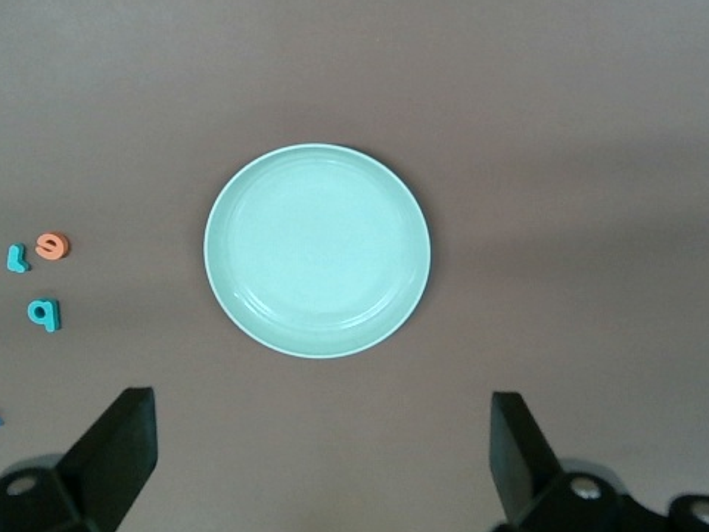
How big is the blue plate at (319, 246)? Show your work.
Physical span ≈ 19.9 cm
Opposite edges: (204, 251), (429, 251)
Apparent span = 429 - 204 = 225 px
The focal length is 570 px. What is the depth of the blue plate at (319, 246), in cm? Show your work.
Depth = focal length · physical span / apparent span = 570 · 19.9 / 225 = 50.4 cm
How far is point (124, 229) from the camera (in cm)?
52.6
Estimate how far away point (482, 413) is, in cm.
56.3
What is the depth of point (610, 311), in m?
0.53
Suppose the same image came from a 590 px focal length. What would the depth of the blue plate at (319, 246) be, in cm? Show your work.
Depth = focal length · physical span / apparent span = 590 · 19.9 / 225 = 52.2 cm
